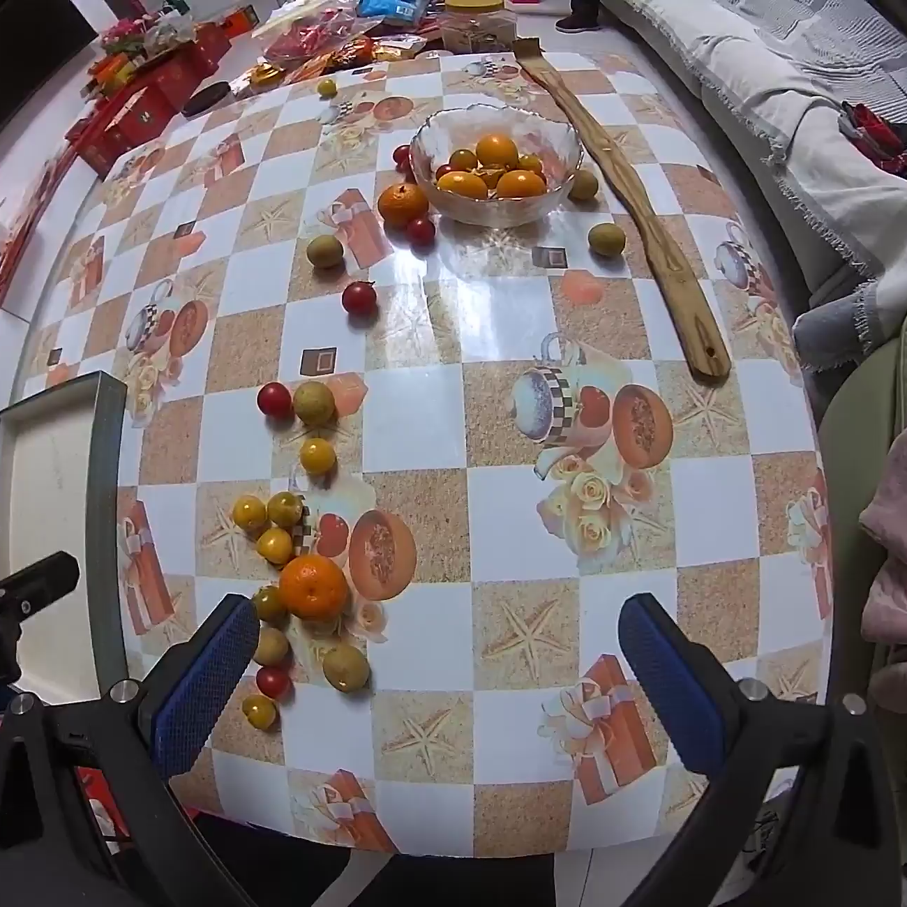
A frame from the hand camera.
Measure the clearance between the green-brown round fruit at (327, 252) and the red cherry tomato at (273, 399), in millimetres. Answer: 96
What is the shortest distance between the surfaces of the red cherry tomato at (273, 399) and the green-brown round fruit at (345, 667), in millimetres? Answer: 146
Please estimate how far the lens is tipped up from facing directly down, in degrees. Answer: 13
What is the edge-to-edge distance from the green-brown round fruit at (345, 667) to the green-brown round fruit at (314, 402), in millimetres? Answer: 134
